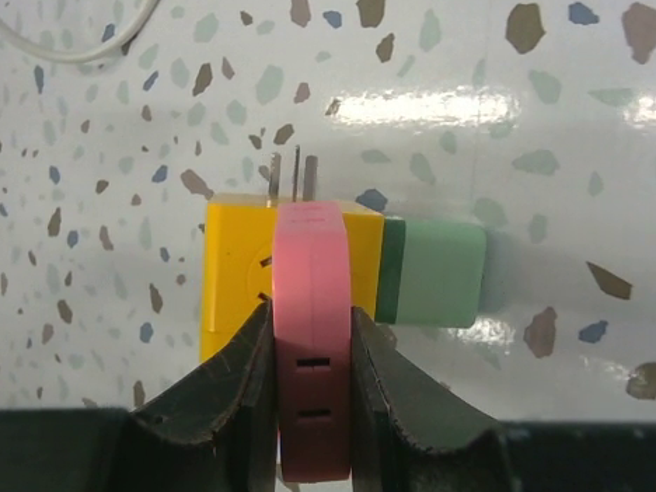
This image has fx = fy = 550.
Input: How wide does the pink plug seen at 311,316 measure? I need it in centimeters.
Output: Roughly 1.6 centimeters.
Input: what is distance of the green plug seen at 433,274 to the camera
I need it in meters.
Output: Roughly 0.206 meters.
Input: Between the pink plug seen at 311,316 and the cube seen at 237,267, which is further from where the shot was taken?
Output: The cube.
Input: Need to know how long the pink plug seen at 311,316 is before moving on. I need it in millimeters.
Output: Roughly 67 millimeters.
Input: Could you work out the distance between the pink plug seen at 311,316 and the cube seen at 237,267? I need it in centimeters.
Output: Roughly 6.8 centimeters.
